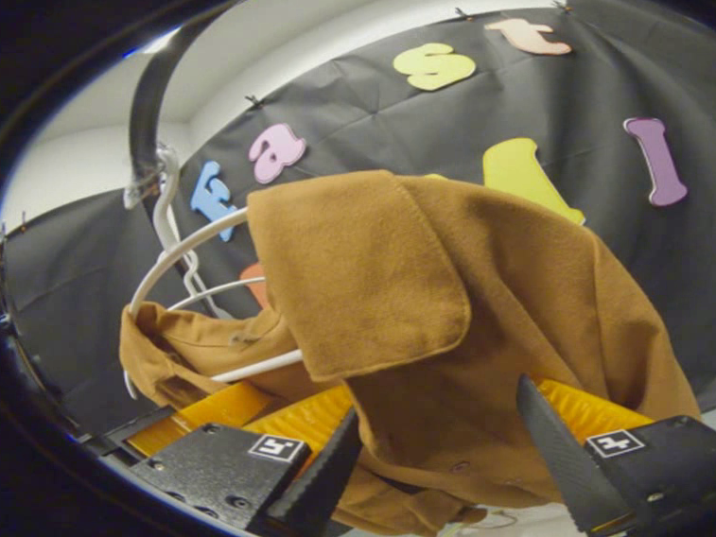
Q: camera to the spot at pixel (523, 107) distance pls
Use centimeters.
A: 61.0 centimeters.
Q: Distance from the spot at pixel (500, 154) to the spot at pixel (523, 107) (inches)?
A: 6.5 inches.
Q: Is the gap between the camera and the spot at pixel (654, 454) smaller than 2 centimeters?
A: No.
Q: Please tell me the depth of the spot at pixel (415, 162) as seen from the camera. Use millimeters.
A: 807 millimeters.
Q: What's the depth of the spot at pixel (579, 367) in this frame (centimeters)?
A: 12.5 centimeters.
